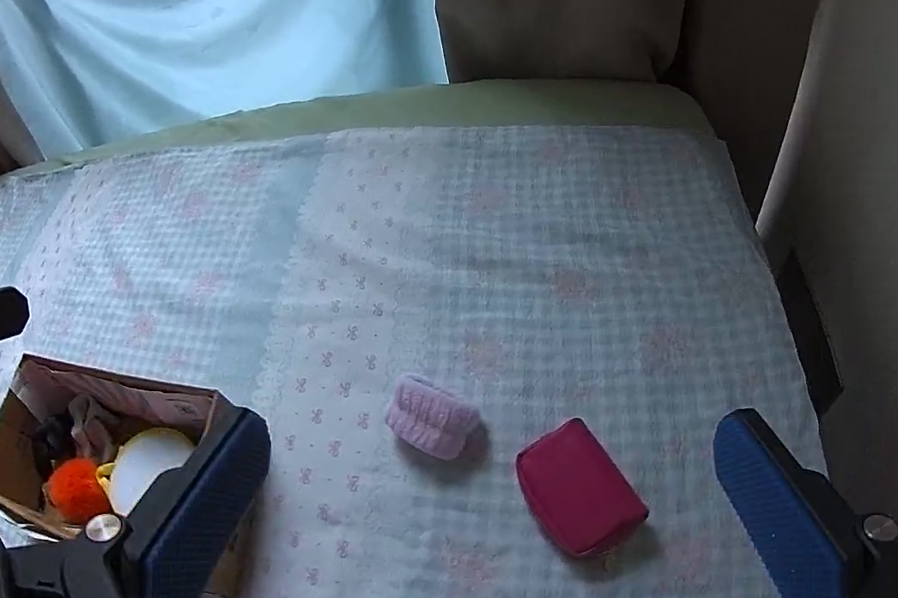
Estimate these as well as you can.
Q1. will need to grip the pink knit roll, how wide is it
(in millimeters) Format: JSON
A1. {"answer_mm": 75}

